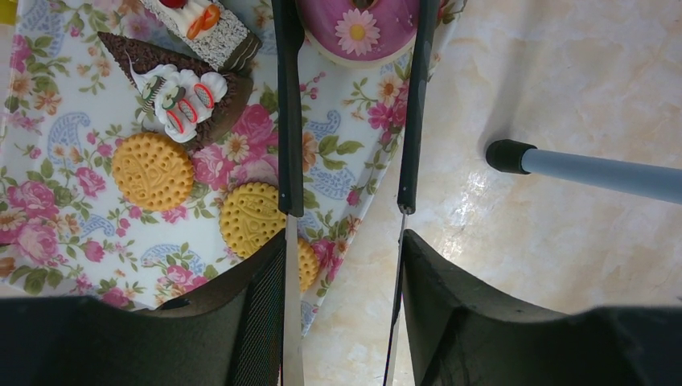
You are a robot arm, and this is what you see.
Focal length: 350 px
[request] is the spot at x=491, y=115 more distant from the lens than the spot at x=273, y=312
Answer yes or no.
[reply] Yes
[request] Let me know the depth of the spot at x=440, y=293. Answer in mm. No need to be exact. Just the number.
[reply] 89
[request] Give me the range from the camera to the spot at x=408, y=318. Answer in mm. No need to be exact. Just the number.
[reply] 134
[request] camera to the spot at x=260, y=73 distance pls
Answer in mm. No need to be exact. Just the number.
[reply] 201
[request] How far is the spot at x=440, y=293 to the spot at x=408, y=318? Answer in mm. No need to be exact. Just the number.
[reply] 50
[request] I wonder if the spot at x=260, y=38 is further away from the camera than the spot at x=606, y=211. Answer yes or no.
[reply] No
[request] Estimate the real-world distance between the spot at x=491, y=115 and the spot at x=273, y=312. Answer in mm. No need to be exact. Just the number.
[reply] 175
